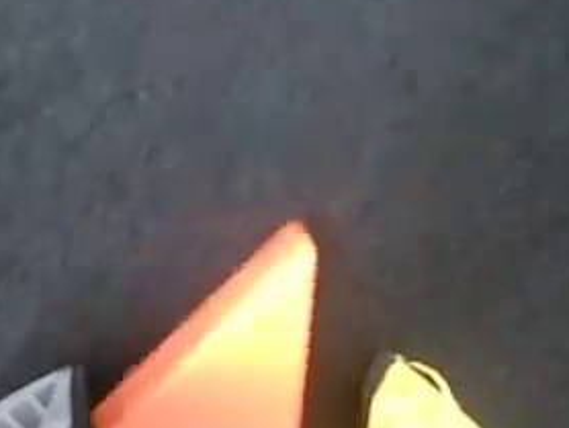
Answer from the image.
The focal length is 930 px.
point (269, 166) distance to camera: 10.4 centimeters
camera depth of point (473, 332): 11.6 centimeters
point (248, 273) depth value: 10.7 centimeters
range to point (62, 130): 9.7 centimeters
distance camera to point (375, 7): 10.2 centimeters
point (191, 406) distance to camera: 10.7 centimeters
